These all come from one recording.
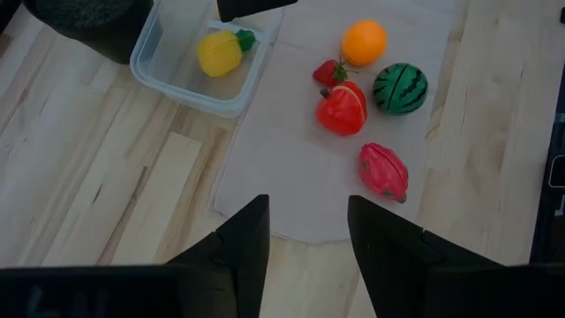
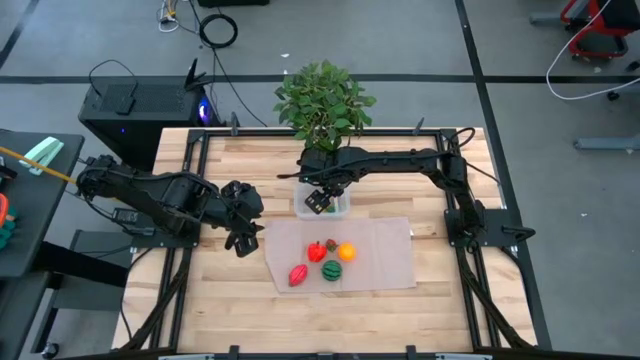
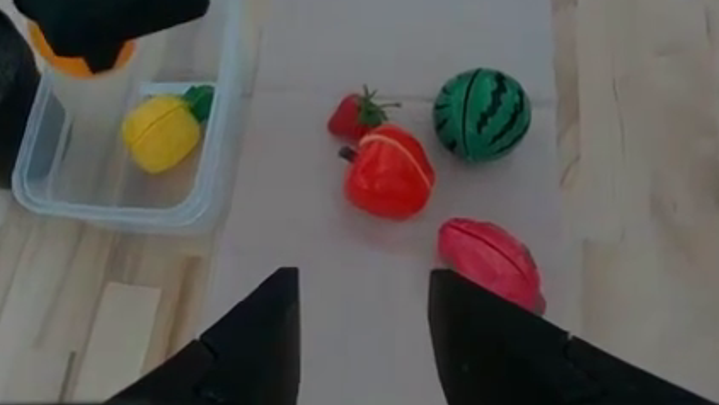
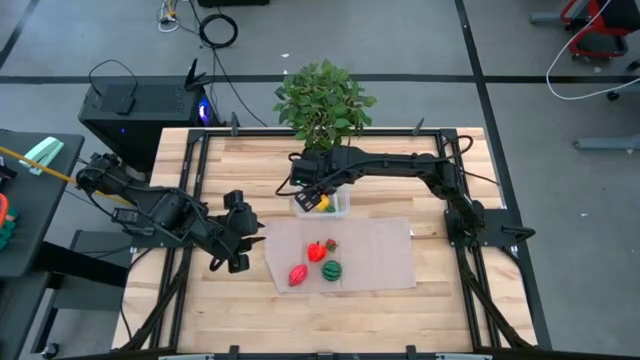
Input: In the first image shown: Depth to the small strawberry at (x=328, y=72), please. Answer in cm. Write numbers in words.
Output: Thirty-five centimetres
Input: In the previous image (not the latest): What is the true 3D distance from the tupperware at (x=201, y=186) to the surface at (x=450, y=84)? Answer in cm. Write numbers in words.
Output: Eighteen centimetres
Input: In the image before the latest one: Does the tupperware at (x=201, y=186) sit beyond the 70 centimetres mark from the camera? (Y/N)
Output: N
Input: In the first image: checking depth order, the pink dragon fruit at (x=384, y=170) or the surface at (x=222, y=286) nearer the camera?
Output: The surface at (x=222, y=286)
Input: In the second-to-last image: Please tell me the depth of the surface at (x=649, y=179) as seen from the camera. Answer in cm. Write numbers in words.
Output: Forty centimetres
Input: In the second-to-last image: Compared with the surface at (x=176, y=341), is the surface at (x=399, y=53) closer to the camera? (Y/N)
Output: N
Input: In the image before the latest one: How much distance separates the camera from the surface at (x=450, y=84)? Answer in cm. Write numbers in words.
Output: Thirty-seven centimetres
